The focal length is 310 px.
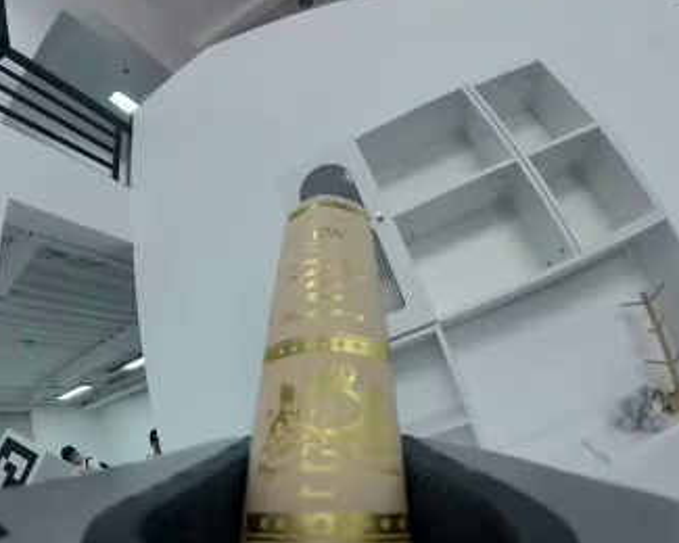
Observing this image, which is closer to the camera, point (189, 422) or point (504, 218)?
point (504, 218)

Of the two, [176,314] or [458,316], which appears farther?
[176,314]

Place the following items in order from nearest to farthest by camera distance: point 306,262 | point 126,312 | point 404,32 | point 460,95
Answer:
point 306,262, point 460,95, point 404,32, point 126,312

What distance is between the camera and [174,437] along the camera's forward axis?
1.264 meters

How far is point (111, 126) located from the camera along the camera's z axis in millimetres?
2156

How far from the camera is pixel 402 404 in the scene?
0.955 meters

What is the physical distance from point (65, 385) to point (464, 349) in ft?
19.579

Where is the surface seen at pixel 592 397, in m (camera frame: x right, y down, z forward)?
(0.761, 0.368, 0.759)

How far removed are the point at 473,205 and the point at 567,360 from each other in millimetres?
564

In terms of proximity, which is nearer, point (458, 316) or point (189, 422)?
point (458, 316)

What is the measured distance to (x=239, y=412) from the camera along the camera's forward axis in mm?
1170

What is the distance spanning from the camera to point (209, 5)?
307.8 cm

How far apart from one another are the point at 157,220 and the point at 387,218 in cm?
145.6

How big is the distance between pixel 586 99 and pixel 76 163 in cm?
260.7

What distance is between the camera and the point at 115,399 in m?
4.175

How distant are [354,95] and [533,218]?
3.280ft

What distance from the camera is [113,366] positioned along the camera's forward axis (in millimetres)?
3796

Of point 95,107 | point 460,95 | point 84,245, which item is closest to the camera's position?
point 460,95

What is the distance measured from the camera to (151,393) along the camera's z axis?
1.381 meters

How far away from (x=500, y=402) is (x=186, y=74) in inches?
111.88

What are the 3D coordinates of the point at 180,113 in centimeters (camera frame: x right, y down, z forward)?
(-109.1, -110.8, 193.1)

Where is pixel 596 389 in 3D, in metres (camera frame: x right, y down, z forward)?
(0.775, 0.344, 0.761)

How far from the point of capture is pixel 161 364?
1.396 m
